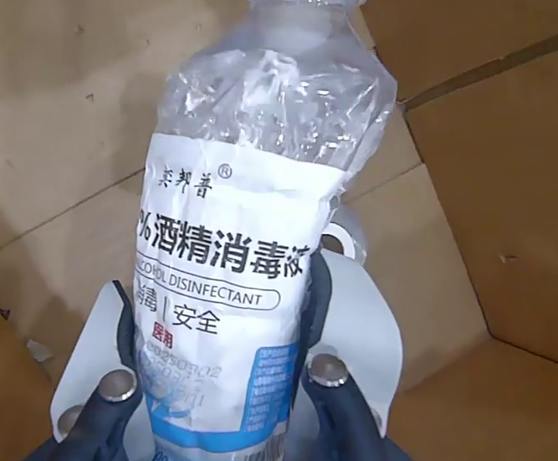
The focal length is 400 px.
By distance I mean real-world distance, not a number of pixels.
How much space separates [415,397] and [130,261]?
6.92 inches

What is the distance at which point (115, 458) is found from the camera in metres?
0.07

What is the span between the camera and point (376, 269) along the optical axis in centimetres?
22.8

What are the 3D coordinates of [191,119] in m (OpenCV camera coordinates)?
(-0.018, -0.021, 0.082)

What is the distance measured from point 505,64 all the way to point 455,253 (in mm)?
119

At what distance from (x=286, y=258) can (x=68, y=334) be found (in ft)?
0.52

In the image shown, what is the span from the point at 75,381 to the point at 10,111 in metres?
0.15

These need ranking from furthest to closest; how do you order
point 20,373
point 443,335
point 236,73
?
point 443,335, point 20,373, point 236,73

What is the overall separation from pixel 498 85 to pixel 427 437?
0.16 metres

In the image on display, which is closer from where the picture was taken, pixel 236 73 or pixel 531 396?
pixel 236 73

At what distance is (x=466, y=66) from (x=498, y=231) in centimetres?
7.8

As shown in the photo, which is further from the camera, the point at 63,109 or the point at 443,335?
the point at 443,335

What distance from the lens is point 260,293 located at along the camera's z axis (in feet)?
0.27

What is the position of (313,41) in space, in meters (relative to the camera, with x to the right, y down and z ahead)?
(0.007, -0.038, 0.088)

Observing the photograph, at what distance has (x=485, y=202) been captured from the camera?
19.3 centimetres

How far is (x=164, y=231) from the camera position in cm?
8.3

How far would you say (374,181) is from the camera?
0.742ft

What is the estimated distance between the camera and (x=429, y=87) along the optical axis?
0.614ft

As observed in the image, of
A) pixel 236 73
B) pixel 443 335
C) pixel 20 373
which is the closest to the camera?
pixel 236 73

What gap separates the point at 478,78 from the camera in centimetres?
16.0

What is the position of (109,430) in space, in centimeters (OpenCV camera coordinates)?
(-3.1, 3.7, 6.8)

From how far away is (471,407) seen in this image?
0.673 ft
